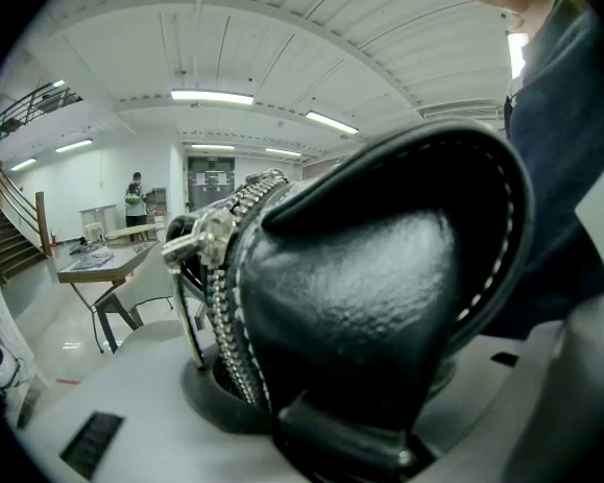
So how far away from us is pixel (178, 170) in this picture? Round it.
394 centimeters.
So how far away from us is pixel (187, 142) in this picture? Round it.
397 centimeters.
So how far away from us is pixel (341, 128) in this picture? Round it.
288 centimeters.
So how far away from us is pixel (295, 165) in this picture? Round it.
666 centimeters.
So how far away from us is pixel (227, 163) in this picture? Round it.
571 centimeters.
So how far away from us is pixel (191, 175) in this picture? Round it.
529 centimeters.
